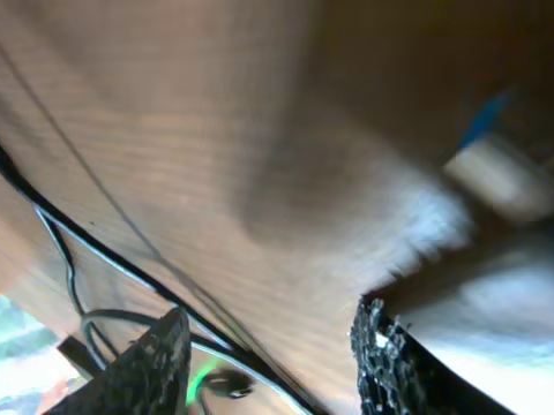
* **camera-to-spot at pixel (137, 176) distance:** 0.120 meters
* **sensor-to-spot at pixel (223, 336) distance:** 0.156 meters
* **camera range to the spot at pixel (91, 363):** 0.431 meters
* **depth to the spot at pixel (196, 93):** 0.083 meters
